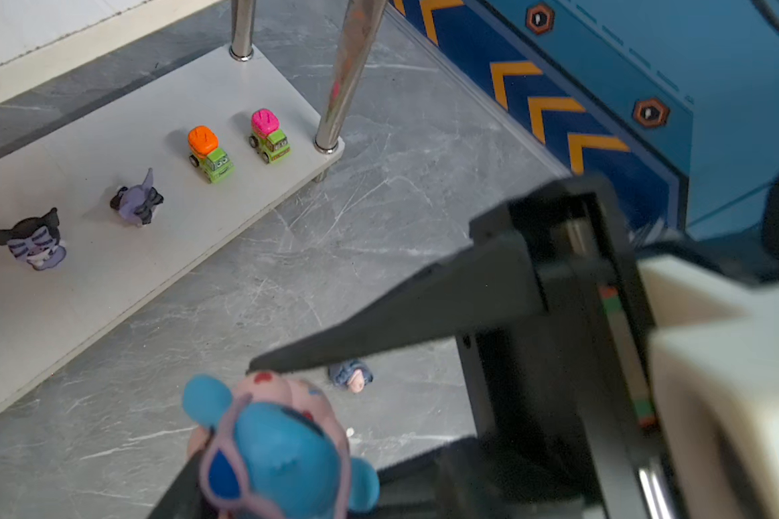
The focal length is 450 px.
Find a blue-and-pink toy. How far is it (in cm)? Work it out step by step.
Position in the image: (280, 477)
Endpoints: (203, 492), (346, 434)
Size in pixels = sqrt((346 - 203)^2 + (492 - 434)^2) = 154 px
Physical size ≈ 3.2 cm
Distance = focal length * physical size / size in pixels = 450 * 3.2 / 154 = 9.4 cm
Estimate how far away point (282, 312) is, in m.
0.508
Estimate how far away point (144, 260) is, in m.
0.435
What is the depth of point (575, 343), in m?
0.111
